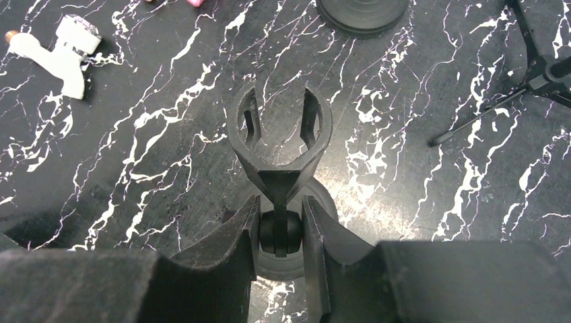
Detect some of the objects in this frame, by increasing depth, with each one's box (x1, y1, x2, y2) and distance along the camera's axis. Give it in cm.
black tripod: [430, 0, 571, 147], 28.1 cm
black round base: [230, 178, 338, 281], 30.1 cm

